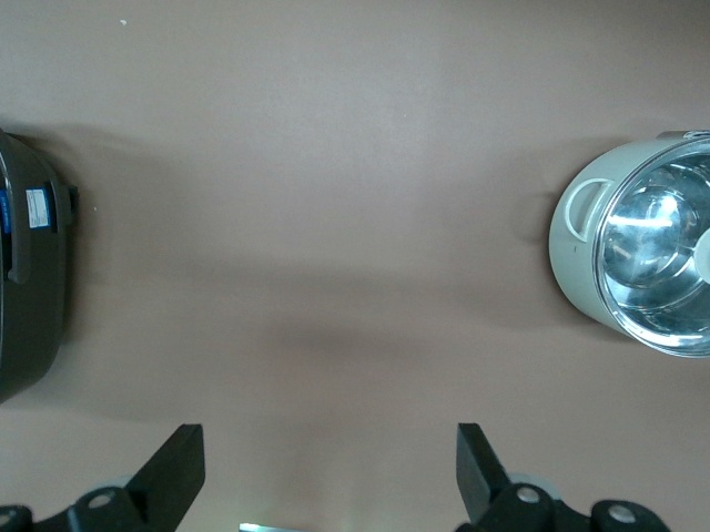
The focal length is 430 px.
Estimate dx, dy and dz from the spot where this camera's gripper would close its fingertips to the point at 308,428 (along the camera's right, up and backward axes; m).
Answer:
(-0.065, -0.177, -0.486)

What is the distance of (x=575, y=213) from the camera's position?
50.0 cm

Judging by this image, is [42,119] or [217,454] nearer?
[42,119]

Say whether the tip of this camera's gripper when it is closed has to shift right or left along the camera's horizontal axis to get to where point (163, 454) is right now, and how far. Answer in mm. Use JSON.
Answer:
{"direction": "left", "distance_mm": 48}

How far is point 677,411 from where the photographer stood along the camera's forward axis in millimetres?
644

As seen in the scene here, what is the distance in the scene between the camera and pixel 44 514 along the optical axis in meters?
0.678

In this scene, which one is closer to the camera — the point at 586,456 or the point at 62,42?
the point at 62,42

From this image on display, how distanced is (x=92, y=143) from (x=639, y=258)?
2.456ft

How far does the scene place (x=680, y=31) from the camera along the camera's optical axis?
1.796ft

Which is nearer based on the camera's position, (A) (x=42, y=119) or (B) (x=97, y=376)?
(A) (x=42, y=119)

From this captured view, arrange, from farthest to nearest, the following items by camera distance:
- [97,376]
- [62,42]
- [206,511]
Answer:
[206,511], [97,376], [62,42]

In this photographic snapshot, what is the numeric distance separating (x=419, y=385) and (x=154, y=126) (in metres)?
0.517

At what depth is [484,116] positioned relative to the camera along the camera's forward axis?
56.7 cm

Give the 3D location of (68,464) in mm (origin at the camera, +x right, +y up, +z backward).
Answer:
(-452, -302, -663)

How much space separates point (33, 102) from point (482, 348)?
27.54 inches

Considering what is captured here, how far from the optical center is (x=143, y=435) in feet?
2.144

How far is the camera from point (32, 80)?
1.835ft

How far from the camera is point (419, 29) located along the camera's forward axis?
548 millimetres

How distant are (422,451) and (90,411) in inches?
20.02

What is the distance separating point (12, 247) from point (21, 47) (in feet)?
0.946

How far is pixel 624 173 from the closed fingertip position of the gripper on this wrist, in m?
0.454

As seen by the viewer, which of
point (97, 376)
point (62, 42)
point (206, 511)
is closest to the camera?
point (62, 42)

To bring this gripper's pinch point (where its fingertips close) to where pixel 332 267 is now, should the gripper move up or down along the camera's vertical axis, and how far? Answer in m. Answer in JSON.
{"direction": "up", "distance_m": 0.067}

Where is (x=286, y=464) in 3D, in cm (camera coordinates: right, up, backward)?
(-11.1, -30.0, -66.2)

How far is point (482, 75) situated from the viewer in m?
0.557

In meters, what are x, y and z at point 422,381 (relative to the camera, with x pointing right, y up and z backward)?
(0.094, -0.164, -0.636)

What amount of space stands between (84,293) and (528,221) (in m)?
0.636
